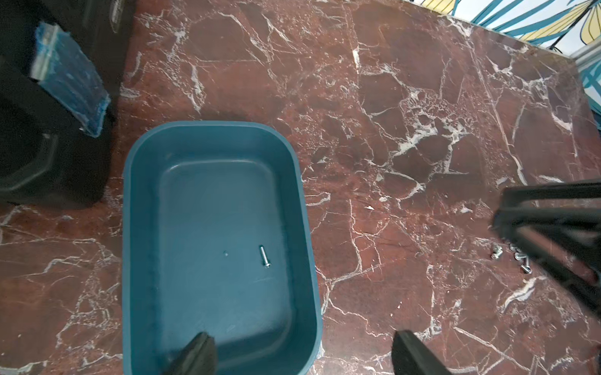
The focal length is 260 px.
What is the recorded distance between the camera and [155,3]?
36.2 cm

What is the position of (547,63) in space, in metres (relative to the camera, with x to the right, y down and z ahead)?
(0.599, -0.281, 0.622)

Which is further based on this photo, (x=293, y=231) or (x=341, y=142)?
(x=341, y=142)

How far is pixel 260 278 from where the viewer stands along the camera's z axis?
0.29m

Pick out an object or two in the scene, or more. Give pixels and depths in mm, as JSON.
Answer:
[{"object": "desktop", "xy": [374, 88], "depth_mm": 436}, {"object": "box", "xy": [138, 222], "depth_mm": 240}]

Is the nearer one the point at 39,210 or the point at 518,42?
the point at 39,210

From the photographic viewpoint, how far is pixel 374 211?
36.9 centimetres

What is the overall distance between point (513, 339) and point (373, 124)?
1.236 feet

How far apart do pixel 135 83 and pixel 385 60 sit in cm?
39.3

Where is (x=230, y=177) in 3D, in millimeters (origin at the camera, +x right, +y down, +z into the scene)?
(-86, -11, 317)

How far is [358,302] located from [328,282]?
47 millimetres

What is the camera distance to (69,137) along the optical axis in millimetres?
192

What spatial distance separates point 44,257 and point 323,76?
0.40 meters

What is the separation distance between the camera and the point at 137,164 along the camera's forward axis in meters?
0.24

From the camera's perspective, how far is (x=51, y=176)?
0.18 meters

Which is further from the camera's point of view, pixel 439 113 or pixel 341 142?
pixel 439 113

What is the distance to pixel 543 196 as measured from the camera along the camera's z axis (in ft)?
0.58

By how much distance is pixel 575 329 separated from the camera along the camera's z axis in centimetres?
41.8
